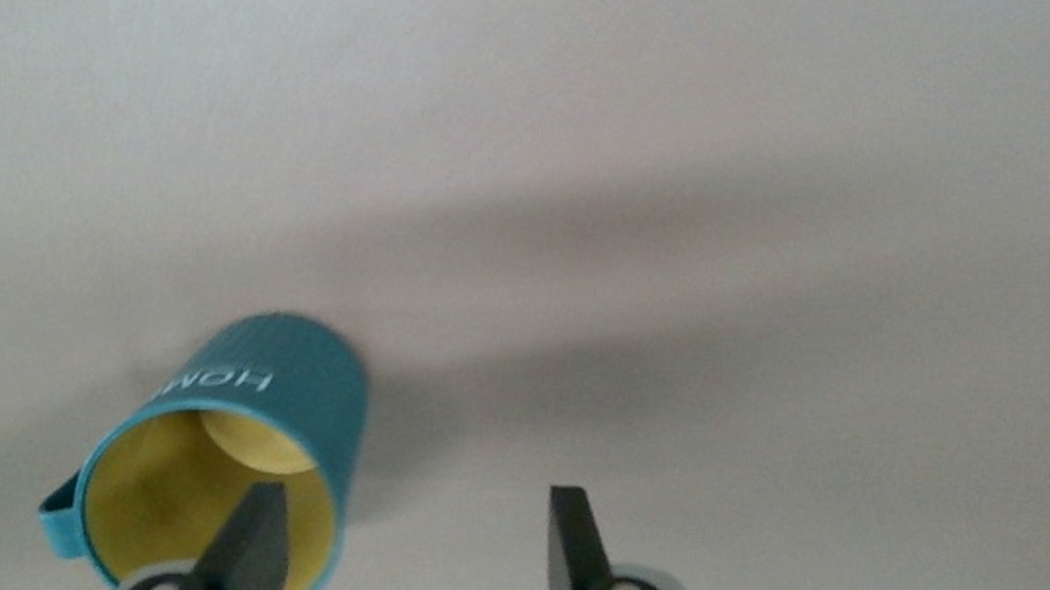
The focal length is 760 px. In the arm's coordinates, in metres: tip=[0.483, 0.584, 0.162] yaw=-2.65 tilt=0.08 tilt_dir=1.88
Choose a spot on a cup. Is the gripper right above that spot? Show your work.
Cup: pixel (269, 402)
Spot straight below the gripper: (449, 309)
Offset right in the picture ~ -0.056 m
Offset up in the picture ~ -0.007 m
Picture right, in the arm's axes = (cos(yaw), sin(yaw)) = (cos(-2.65), sin(-2.65)) = (-0.882, -0.472)
Picture up, in the arm's axes = (-sin(yaw), cos(yaw)) = (0.472, -0.882)
Move = offset right * picture right + offset up * picture up = -0.056 * (-0.882, -0.472) + (-0.007) * (0.472, -0.882) = (0.046, 0.033) m
Target = tip + move = (0.483, 0.584) + (0.046, 0.033) = (0.529, 0.617) m
Distance to move = sqrt(0.046**2 + 0.033**2) = 0.057 m
Lined up (within 0.02 m)? 0.057 >= 0.02, so no
